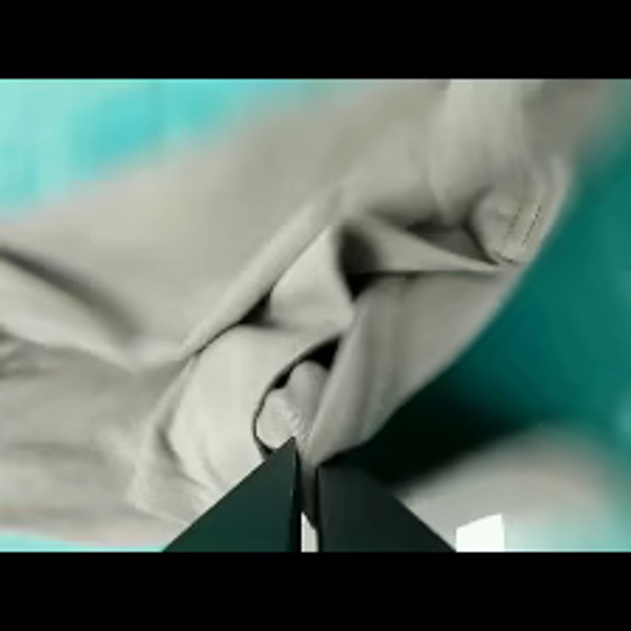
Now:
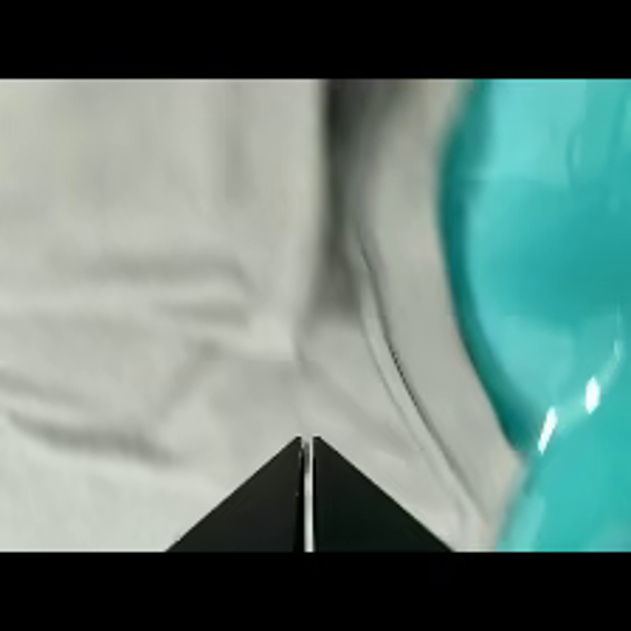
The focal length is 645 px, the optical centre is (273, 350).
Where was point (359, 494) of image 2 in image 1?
on the gripper
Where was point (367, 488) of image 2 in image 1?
on the gripper
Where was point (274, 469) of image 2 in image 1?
on the gripper
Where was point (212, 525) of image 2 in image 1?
on the gripper
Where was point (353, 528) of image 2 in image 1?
on the gripper
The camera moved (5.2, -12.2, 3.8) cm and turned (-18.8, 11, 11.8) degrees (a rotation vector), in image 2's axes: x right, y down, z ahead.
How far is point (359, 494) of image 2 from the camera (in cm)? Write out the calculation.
Same point in image 1: it moves with the camera, so can't triangulate
Depth by eye: about 12.6 cm
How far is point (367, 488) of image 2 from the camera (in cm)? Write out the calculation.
Same point in image 1: it moves with the camera, so can't triangulate
Depth by eye: about 12.8 cm
